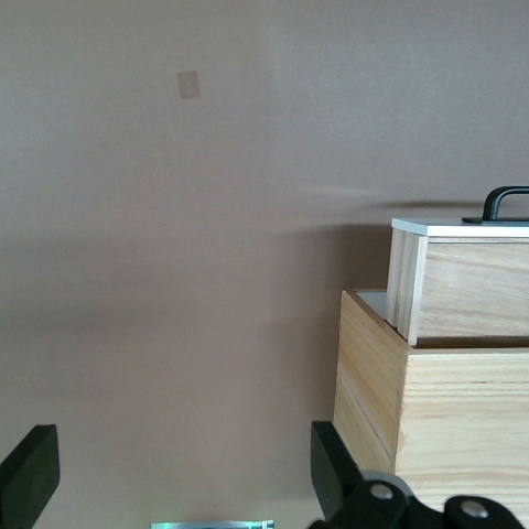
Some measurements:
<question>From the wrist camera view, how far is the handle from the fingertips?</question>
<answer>approx. 16.4 in</answer>
